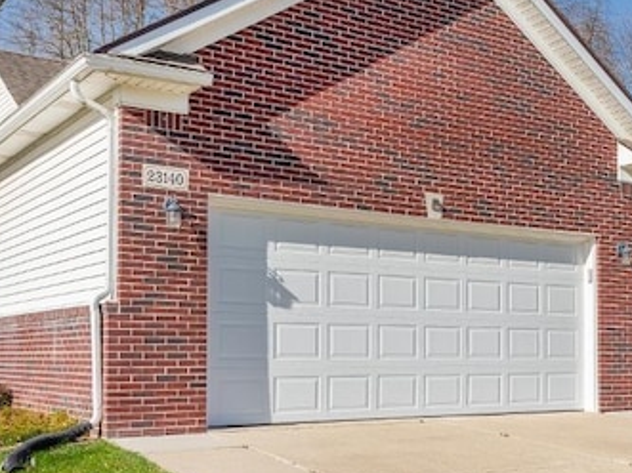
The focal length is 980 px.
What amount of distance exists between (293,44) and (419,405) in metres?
4.53

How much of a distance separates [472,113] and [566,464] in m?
5.09

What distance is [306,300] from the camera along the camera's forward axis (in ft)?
36.2

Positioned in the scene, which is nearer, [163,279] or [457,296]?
[163,279]

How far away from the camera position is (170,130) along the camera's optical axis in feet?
33.1

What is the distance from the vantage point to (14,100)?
15.5m

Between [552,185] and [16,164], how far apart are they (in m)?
7.38

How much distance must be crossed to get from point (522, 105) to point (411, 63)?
183 cm

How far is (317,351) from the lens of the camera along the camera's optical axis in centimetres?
1105

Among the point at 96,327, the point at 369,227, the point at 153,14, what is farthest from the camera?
the point at 153,14

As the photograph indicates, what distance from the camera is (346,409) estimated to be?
1122 cm

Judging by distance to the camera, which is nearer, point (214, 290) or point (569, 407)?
point (214, 290)

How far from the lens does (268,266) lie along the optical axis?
10.9 m

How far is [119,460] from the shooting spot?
8.23 meters

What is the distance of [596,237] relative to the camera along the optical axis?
13306 mm

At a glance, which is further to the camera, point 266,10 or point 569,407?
point 569,407

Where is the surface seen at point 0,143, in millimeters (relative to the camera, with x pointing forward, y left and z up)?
(13092, 4108, 1217)

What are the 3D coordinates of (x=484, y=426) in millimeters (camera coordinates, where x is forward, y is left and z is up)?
(11200, -1925, -2173)

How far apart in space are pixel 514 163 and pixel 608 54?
27186 mm

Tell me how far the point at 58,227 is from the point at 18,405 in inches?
97.5

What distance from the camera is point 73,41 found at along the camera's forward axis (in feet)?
102

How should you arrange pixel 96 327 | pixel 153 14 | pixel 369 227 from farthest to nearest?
pixel 153 14
pixel 369 227
pixel 96 327

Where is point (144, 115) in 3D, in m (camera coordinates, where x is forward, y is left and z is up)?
(9.92, 1.71, 1.22)
